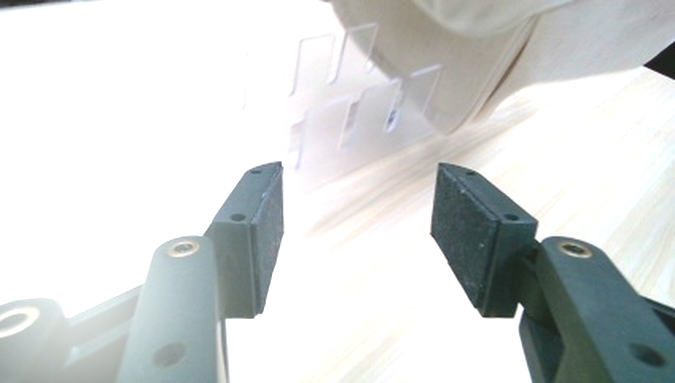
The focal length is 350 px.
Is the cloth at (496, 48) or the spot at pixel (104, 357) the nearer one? the spot at pixel (104, 357)
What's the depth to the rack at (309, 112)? 17.4 cm
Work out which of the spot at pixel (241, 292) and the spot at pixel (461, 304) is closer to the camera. the spot at pixel (241, 292)
